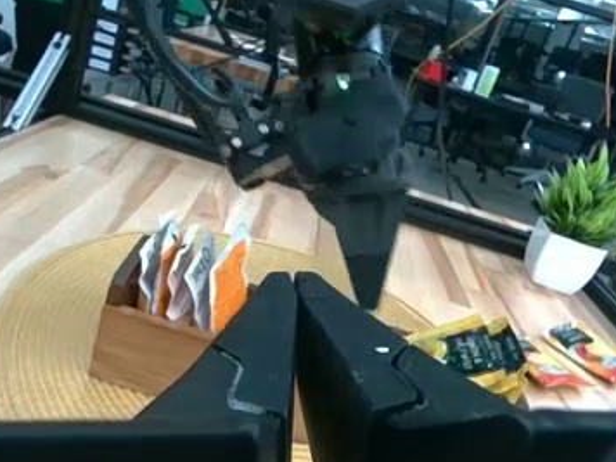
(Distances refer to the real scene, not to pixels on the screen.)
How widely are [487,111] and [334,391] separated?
14.644 feet

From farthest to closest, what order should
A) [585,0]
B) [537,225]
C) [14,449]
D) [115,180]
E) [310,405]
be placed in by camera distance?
[585,0] > [537,225] > [115,180] > [310,405] > [14,449]

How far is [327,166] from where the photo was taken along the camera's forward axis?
1.002 ft

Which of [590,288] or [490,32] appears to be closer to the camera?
[590,288]

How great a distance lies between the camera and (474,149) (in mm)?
4350

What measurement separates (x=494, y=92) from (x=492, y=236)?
3718 millimetres

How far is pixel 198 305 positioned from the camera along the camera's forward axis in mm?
294

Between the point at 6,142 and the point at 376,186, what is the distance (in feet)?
1.537

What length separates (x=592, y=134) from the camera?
4254mm

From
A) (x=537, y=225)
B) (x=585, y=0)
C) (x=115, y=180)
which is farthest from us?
(x=585, y=0)

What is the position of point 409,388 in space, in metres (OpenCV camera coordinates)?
(0.011, 0.018, 0.065)

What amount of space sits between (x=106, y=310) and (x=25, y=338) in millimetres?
80

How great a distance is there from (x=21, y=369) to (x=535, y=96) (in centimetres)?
440.2

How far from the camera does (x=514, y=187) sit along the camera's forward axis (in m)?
4.410

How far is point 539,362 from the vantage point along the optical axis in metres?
0.523

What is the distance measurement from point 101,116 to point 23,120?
11.4 centimetres

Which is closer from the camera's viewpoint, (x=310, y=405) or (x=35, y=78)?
(x=310, y=405)

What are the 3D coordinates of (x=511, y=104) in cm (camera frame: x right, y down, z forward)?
(146.7, -92.3, 422.7)

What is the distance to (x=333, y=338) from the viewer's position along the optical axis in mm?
78

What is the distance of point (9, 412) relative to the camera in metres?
0.281

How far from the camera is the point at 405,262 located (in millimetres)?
645

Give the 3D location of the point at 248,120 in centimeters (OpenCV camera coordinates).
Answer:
(-3.4, -6.3, 31.7)

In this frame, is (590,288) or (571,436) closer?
(571,436)
